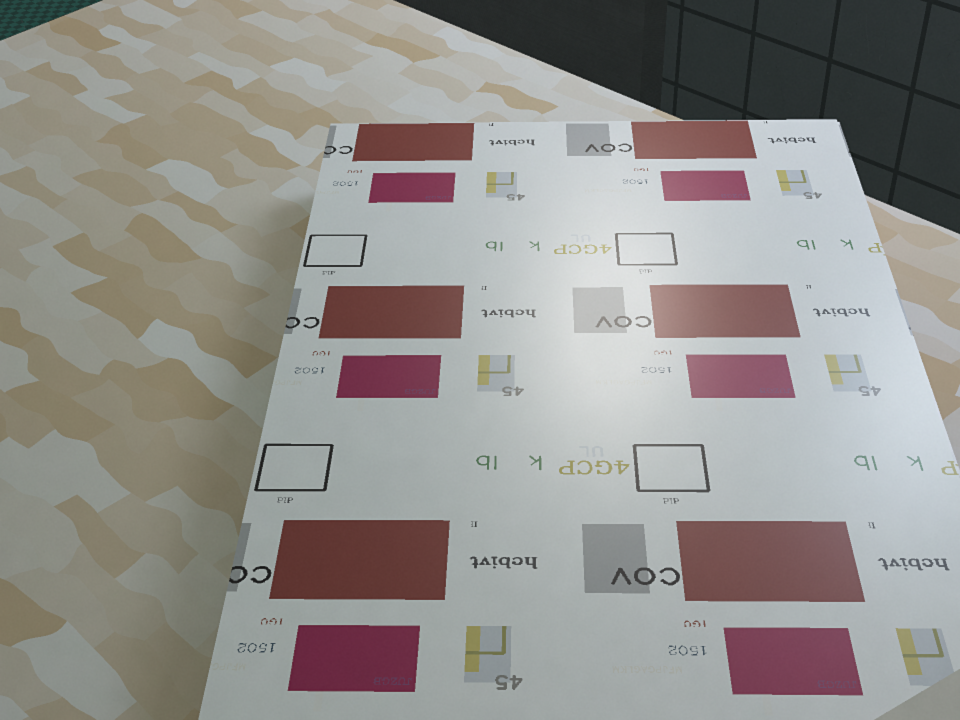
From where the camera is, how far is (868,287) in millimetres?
352

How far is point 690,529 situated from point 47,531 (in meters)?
0.151

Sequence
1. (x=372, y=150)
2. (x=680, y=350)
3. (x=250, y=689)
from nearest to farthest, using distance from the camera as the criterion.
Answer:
(x=250, y=689) < (x=680, y=350) < (x=372, y=150)

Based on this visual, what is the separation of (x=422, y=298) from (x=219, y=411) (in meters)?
0.061

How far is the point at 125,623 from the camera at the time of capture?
300mm

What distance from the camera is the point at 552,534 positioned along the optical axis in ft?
0.947

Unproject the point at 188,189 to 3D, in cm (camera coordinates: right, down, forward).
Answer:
(-9.4, -5.5, 43.7)

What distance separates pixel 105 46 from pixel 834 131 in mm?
275

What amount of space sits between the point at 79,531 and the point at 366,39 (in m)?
0.257

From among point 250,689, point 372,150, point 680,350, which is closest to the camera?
point 250,689

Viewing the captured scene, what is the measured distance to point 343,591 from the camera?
0.278m

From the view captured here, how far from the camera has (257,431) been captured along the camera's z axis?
0.347 metres

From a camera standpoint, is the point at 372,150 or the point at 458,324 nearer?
the point at 458,324

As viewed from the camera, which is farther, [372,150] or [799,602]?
[372,150]

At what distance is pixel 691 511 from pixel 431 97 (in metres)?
0.233

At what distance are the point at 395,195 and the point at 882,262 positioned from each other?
0.137 metres

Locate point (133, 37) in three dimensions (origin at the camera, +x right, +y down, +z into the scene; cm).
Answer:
(-13.3, -12.4, 52.1)

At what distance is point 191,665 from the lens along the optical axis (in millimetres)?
291

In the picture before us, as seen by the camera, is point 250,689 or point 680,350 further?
point 680,350

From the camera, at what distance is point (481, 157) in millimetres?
406

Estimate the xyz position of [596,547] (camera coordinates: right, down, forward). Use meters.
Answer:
(0.024, 0.039, 0.285)

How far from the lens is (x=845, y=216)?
377mm

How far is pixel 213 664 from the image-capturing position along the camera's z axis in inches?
10.42
